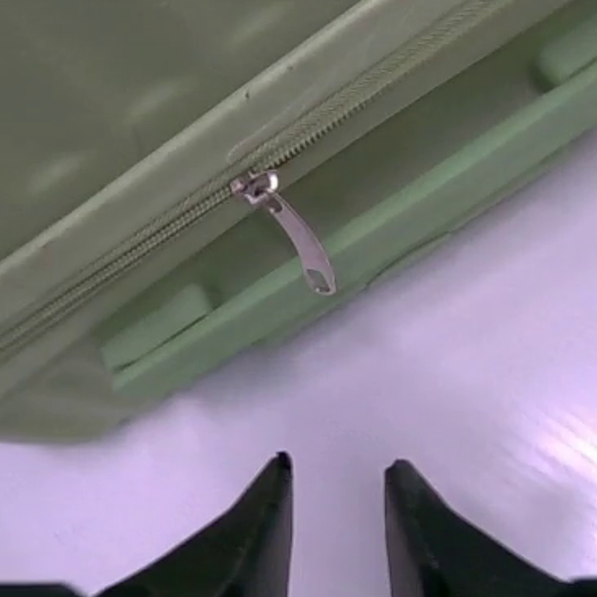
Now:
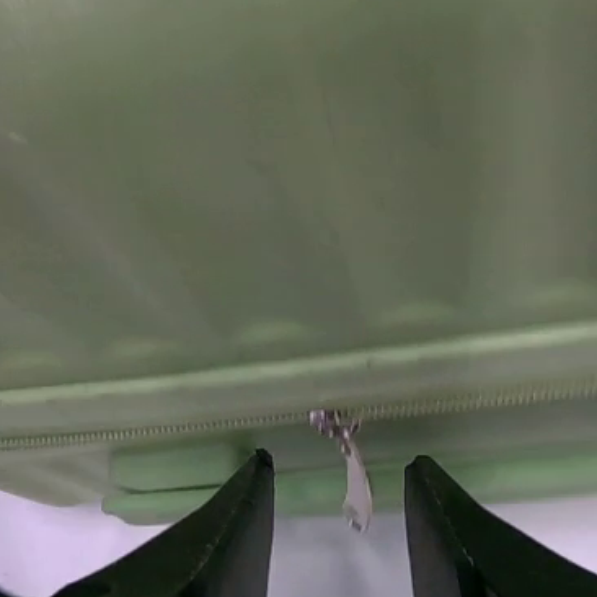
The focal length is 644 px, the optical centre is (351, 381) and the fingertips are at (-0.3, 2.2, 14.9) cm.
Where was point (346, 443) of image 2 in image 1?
[273, 199]
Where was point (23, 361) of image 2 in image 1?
out of view
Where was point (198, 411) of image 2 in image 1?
[133, 225]
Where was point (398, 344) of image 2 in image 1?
[266, 64]
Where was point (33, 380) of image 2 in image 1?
out of view
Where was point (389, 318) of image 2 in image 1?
[242, 34]
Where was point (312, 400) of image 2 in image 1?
[221, 163]
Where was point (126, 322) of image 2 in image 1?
[28, 146]
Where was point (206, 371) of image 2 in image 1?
[121, 176]
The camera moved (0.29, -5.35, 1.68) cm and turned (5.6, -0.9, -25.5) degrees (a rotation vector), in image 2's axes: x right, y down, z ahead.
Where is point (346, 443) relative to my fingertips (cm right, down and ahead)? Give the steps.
In image 1: (273, 199)
Lens distortion: small
Without the rotation = (273, 199) rotated by (-5.6, 0.9, 25.5) degrees = (355, 250)
Parallax in y = 250 - 443 = -193 px
Pixels from centre = 250 - 381 = -131 px
Depth = (focal length * move down - pixels from centre * move ahead) / parallax = (644 * (-5.35) - (-131) * 1.68) / (-193) = (-3445.4 - (-220.08)) / (-193) = -3225.32 / (-193) = 16.7 cm
Right of the camera = (x - centre x) * depth / focal length = (346 - 351) * 16.7 / 644 = -0.1 cm
Down from the camera = (y - centre y) * depth / focal length = (443 - 381) * 16.7 / 644 = 1.6 cm
Offset = (right, down, depth) - fingertips = (-0.1, 1.6, 16.7) - (-0.3, 2.2, 14.9) = (0.2, -0.6, 1.8) cm
Between the fingers? no
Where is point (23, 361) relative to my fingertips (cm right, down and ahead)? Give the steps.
In image 1: out of view, so can't triangulate
Depth: about 14.9 cm
Right of the camera = (x - centre x) * depth / focal length = (23 - 351) * 14.9 / 644 = -7.6 cm
Down from the camera = (y - centre y) * depth / focal length = (361 - 381) * 14.9 / 644 = -0.5 cm
Offset = (right, down, depth) - fingertips = (-7.6, -0.5, 14.9) - (-0.3, 2.2, 14.9) = (-7.3, -2.7, 0.0) cm
Between the fingers? no
